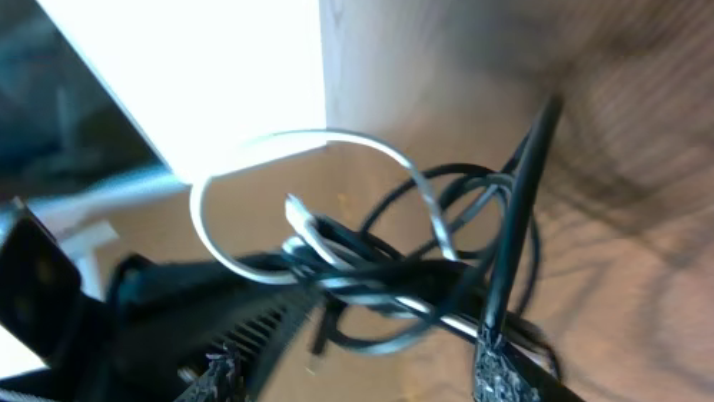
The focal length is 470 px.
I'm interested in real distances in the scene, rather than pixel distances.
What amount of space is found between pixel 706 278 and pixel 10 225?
24.8 centimetres

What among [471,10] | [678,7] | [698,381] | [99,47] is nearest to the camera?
[678,7]

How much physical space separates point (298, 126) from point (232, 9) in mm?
364

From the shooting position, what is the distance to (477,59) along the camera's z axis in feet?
0.95

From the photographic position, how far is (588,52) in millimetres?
197

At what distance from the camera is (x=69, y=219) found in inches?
39.55

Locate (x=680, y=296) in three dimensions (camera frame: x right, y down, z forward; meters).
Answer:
(0.128, 0.038, 0.184)

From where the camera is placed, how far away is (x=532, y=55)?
23.4 cm

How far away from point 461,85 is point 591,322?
0.555 feet

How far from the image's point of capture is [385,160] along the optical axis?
23.02 inches

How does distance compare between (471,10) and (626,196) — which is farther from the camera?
(471,10)

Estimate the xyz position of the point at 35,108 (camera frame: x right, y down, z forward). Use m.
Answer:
(-0.679, -0.196, 0.962)

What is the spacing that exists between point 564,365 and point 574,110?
0.544 feet

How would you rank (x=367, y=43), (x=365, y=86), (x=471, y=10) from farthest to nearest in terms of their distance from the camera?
(x=365, y=86)
(x=367, y=43)
(x=471, y=10)

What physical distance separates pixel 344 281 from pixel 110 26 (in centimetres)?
63.7

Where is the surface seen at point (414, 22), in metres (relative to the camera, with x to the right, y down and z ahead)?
(0.045, -0.140, 0.370)

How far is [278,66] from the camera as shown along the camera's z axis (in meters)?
0.82

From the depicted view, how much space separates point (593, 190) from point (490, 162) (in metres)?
0.10

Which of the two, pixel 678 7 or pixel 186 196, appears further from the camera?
pixel 186 196

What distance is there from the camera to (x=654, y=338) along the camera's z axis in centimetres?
20.4

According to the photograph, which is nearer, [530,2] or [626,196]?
[626,196]

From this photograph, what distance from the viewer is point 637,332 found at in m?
0.21

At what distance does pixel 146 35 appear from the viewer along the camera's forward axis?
667mm
